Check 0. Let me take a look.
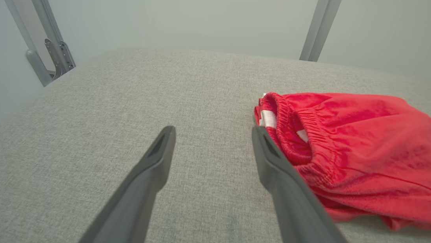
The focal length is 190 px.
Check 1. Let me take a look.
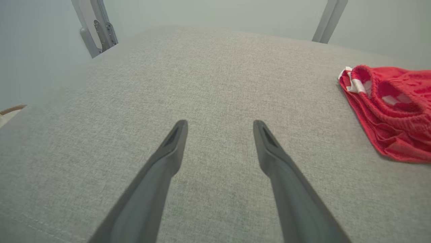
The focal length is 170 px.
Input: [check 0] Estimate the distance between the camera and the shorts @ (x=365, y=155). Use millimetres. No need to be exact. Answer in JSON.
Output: {"estimate_mm": 128}
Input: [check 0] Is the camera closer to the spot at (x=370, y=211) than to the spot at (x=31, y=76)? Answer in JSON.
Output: {"estimate": true}
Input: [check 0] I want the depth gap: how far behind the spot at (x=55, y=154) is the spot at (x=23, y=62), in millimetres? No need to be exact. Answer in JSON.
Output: {"estimate_mm": 454}
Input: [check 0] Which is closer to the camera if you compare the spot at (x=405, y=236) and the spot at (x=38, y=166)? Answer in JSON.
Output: {"estimate": "spot at (x=405, y=236)"}
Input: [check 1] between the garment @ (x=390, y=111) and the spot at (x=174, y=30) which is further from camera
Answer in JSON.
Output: {"estimate": "spot at (x=174, y=30)"}
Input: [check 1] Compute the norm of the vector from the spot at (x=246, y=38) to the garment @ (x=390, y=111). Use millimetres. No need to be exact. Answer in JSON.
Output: {"estimate_mm": 287}
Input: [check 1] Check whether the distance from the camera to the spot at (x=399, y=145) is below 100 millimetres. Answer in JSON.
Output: {"estimate": false}
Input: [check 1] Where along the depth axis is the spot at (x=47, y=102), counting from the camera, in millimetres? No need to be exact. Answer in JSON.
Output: {"estimate_mm": 214}
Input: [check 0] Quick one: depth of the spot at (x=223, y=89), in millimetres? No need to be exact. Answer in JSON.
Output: {"estimate_mm": 280}
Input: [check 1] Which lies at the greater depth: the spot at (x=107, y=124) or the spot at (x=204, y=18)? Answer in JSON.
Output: {"estimate": "spot at (x=204, y=18)"}
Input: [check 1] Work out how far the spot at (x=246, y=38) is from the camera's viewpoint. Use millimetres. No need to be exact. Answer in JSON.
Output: {"estimate_mm": 369}
